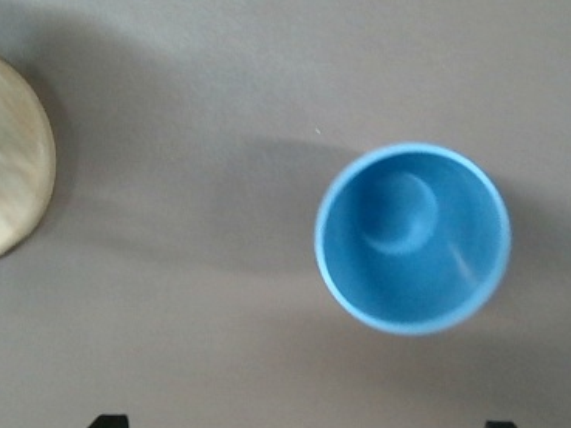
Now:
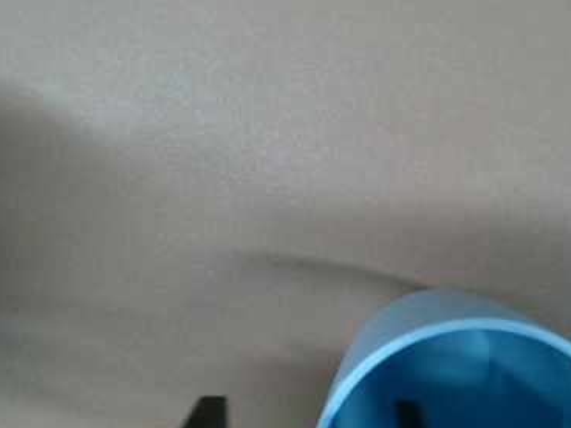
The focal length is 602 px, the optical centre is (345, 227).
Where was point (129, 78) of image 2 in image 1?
[180, 11]
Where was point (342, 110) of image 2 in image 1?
[334, 35]
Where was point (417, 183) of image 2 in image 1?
[386, 87]
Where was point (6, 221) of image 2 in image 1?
[92, 117]
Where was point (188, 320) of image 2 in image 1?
[225, 187]
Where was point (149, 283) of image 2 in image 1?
[196, 161]
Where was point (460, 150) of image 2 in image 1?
[417, 64]
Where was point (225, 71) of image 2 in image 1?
[250, 7]
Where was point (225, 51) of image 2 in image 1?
out of view
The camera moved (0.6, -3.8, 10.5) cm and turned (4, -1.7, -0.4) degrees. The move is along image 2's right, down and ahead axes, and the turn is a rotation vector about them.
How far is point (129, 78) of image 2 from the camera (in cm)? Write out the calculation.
Same point in image 1: (180, 11)
Lens distortion: small
Corrected for the turn = (180, 11) rotated by (-4, 1.7, 0.4) degrees = (204, 58)
Parallax in x = 204 − 129 = 75 px
Pixels from centre = 204 − 345 = -141 px
Depth = (focal length × move right − pixels from centre × move ahead) / parallax = (602 × 0.6 − (-141) × 10.5) / 75 = (361.2 − (-1480.5)) / 75 = 1841.7 / 75 = 24.6 cm
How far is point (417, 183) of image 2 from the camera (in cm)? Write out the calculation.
Same point in image 1: (386, 87)
Lens distortion: small
Corrected for the turn = (386, 87) rotated by (-4, 1.7, 0.4) degrees = (404, 131)
Parallax in y = 131 − 183 = -52 px
Pixels from centre = 131 − 227 = -96 px
Depth = (focal length × move down − pixels from centre × move ahead) / parallax = (602 × (-3.8) − (-96) × 10.5) / (-52) = (-2287.6 − (-1008)) / (-52) = -1279.6 / (-52) = 24.6 cm
